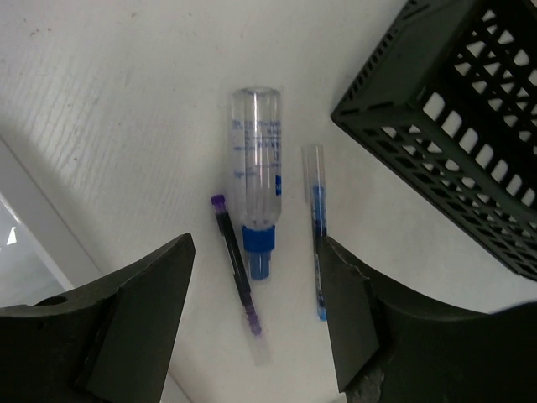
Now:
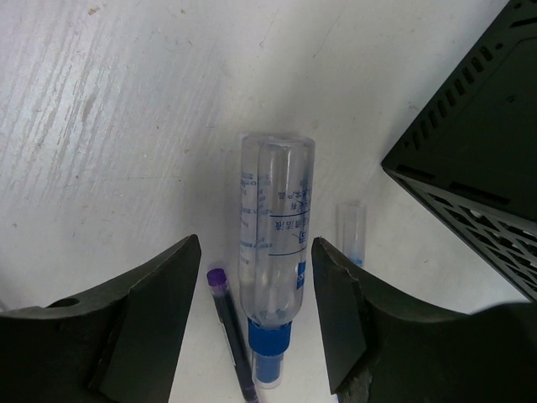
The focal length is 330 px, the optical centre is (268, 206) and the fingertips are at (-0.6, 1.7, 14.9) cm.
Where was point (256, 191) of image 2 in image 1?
[244, 133]
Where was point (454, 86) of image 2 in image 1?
[371, 58]
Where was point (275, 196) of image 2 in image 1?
[257, 131]
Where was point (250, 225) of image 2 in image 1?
[240, 158]
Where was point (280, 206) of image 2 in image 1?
[260, 136]
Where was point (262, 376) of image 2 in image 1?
[255, 274]
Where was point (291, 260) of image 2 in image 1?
[271, 176]
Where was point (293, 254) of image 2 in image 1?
[272, 170]
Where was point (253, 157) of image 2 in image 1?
[240, 109]
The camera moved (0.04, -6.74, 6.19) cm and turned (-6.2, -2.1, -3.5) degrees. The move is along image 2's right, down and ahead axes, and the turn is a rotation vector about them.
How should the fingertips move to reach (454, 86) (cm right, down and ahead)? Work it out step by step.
Same point in image 1: (371, 58)
Lens distortion: small
Without the rotation = (371, 58) rotated by (6.2, 2.1, 3.5) degrees = (401, 18)
Shift in y = 18 - 86 = -68 px
Pixels from centre = 18 - 206 = -188 px
Depth = (focal length · move down - pixels from centre · move ahead) / shift = (330 · (-6.74) - (-188) · 6.19) / (-68) = (-2224.2 - (-1163.72)) / (-68) = -1060.48 / (-68) = 15.6 cm
Right of the camera = (x - centre x) · depth / focal length = (454 - 268) · 15.6 / 330 = 8.8 cm
Down from the camera = (y - centre y) · depth / focal length = (86 - 206) · 15.6 / 330 = -5.7 cm
Offset = (right, down, depth) - fingertips = (8.8, -5.7, 15.6) - (-0.6, 1.7, 14.9) = (9.4, -7.4, 0.7) cm
Between the fingers? no
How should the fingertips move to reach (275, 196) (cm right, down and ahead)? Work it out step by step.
Same point in image 1: (257, 131)
Lens distortion: small
Without the rotation = (257, 131) rotated by (6.2, 2.1, 3.5) degrees = (275, 92)
Shift in y = 92 - 196 = -104 px
Pixels from centre = 92 - 206 = -114 px
Depth = (focal length · move down - pixels from centre · move ahead) / shift = (330 · (-6.74) - (-114) · 6.19) / (-104) = (-2224.2 - (-705.66)) / (-104) = -1518.54 / (-104) = 14.6 cm
Right of the camera = (x - centre x) · depth / focal length = (275 - 268) · 14.6 / 330 = 0.3 cm
Down from the camera = (y - centre y) · depth / focal length = (196 - 206) · 14.6 / 330 = -0.4 cm
Offset = (right, down, depth) - fingertips = (0.3, -0.4, 14.6) - (-0.6, 1.7, 14.9) = (0.9, -2.1, -0.3) cm
Between the fingers? maybe
